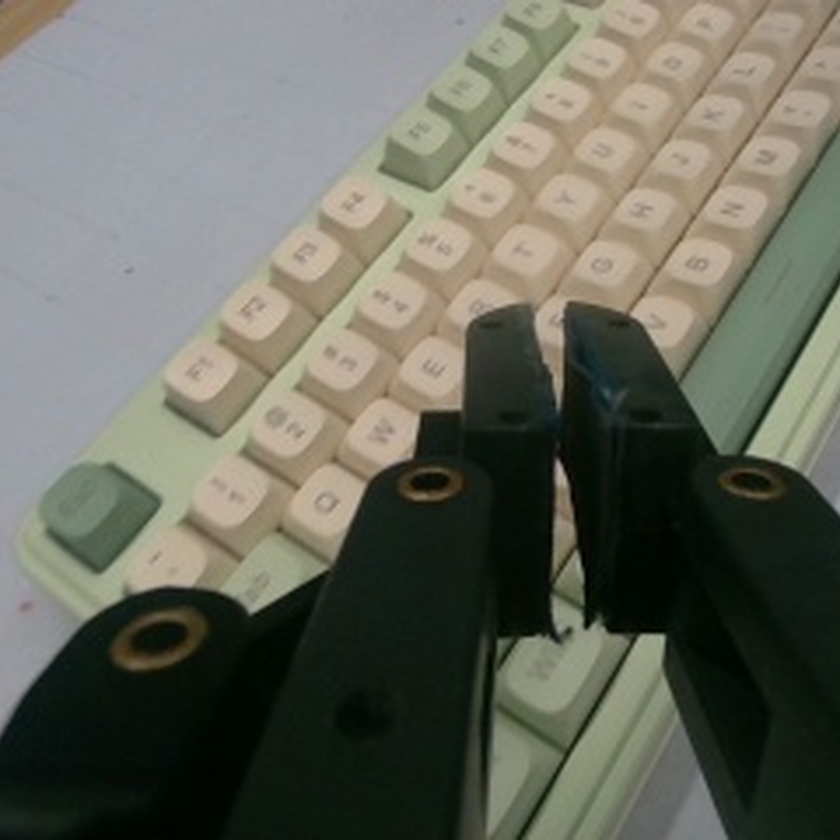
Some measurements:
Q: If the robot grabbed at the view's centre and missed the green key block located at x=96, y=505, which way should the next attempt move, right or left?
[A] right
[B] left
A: B
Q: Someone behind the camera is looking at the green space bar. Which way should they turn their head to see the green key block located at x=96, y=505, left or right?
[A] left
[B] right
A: A
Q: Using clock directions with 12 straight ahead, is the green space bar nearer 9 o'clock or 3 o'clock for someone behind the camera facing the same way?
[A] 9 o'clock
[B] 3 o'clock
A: B
